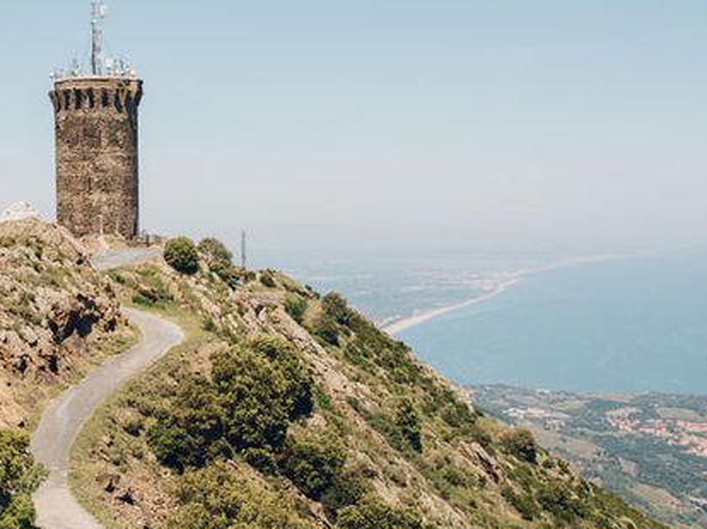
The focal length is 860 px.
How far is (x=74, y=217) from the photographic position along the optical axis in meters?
53.6

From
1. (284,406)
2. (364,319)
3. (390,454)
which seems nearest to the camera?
(284,406)

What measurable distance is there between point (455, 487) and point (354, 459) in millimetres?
13866

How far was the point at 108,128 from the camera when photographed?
5227 cm

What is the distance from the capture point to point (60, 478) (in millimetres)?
24946

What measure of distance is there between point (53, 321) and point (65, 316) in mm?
787

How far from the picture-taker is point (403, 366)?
6119cm

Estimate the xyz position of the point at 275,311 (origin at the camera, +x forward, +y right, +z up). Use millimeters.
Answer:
(55249, -5199, -3146)

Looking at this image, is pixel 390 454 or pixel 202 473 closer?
pixel 202 473

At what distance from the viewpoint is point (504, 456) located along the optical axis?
55.3 metres

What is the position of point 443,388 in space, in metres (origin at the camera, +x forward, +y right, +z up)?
(60.03, 5.67, -8.47)

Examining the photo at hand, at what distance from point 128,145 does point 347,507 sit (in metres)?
33.0

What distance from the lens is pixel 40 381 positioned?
3301 cm

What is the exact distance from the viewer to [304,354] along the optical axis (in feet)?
146

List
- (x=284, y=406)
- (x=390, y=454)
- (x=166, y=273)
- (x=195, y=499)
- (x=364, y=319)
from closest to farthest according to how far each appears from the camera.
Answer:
(x=195, y=499), (x=284, y=406), (x=390, y=454), (x=166, y=273), (x=364, y=319)

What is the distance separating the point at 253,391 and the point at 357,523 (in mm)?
6488

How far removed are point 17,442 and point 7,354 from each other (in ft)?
28.9

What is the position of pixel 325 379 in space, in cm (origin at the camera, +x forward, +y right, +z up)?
(4299, -159, -579)

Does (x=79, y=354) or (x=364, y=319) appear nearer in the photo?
(x=79, y=354)

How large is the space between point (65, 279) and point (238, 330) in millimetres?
11174

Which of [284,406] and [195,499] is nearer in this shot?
[195,499]

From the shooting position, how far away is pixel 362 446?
3662cm

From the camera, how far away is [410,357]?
65.6 meters
